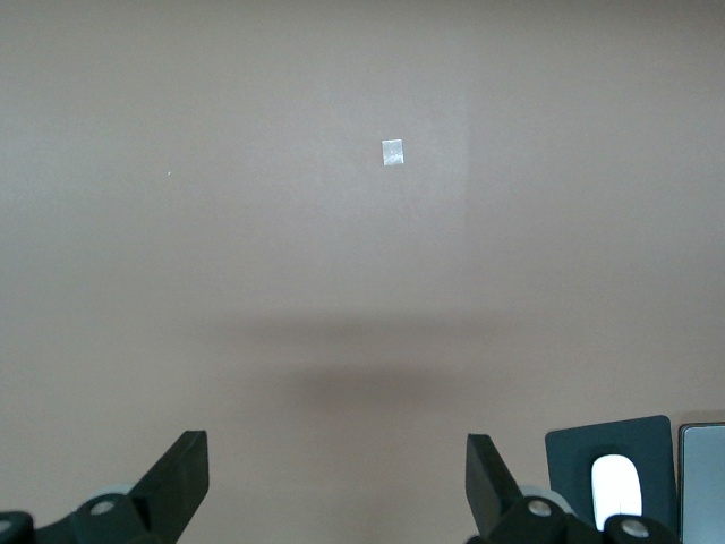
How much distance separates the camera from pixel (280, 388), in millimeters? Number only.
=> 575
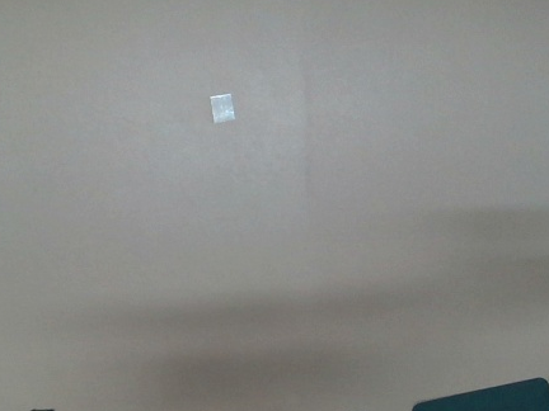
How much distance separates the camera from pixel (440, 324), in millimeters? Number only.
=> 582
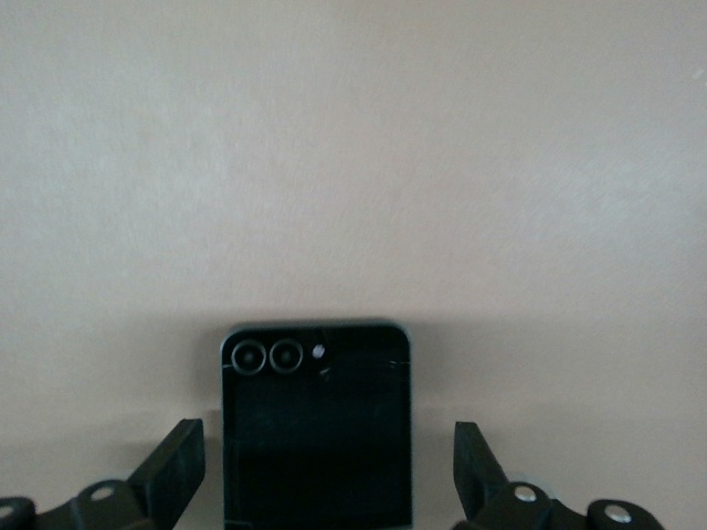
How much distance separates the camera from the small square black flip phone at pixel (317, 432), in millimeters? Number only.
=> 163
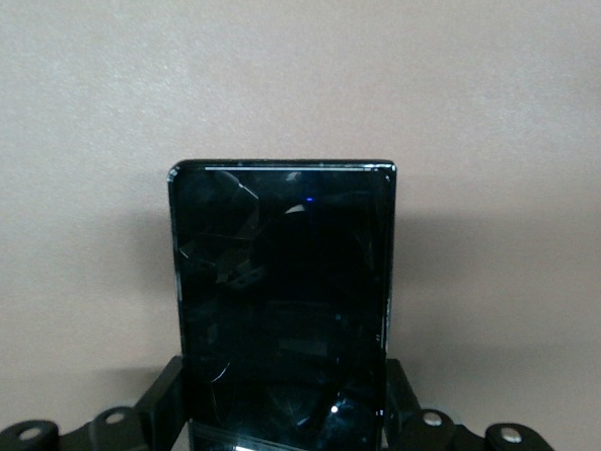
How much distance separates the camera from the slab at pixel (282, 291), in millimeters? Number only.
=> 123
